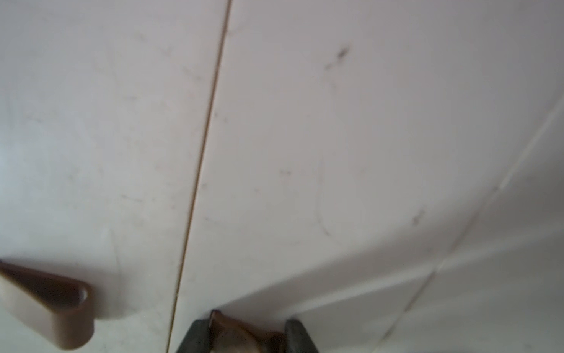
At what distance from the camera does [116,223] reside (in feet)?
0.233

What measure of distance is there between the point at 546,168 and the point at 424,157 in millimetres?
29

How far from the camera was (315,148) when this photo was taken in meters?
0.067

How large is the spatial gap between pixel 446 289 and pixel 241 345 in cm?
7.1

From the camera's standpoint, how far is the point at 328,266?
8.2cm

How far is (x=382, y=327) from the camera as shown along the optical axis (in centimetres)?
9.5

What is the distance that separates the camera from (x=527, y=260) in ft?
0.278

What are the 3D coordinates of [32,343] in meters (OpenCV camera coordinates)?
(-0.107, 0.067, 0.093)

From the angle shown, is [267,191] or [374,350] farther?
[374,350]

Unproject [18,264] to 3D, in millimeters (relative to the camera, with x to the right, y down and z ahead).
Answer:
(-91, 28, 75)

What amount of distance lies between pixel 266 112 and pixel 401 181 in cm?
3.9

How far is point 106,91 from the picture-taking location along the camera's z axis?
0.185 feet

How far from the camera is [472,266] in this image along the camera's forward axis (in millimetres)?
85

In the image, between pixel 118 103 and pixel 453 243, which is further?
pixel 453 243

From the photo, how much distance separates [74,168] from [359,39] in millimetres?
76

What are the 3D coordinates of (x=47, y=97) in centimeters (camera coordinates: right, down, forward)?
(-5.7, -1.8, 5.5)

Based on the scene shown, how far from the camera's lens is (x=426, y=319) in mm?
94

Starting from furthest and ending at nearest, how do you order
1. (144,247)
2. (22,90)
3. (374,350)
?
(374,350), (144,247), (22,90)

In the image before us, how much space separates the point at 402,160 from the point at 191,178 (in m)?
0.054

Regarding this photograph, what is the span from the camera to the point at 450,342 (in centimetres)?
9.9

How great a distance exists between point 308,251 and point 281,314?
28 millimetres

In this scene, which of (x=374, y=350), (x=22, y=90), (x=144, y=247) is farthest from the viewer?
(x=374, y=350)

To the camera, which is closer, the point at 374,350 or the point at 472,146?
the point at 472,146
